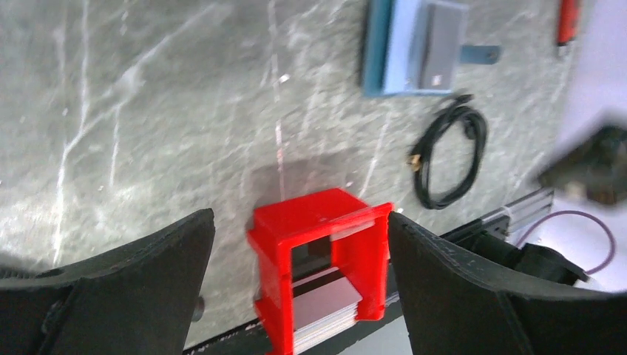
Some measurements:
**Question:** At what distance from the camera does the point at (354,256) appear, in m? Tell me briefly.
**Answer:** The depth of the point at (354,256) is 0.352 m.

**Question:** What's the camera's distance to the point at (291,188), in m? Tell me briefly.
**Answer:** The distance from the camera to the point at (291,188) is 0.327 m.

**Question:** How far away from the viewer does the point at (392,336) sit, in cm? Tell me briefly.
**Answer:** From the viewpoint of this photo, the point at (392,336) is 52.2 cm away.

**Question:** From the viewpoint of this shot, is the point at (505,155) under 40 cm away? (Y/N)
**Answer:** N.

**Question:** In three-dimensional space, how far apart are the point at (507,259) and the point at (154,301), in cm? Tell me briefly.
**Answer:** Taking depth into account, the point at (507,259) and the point at (154,301) are 54.6 cm apart.

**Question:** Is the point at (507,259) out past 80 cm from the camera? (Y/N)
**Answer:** N.

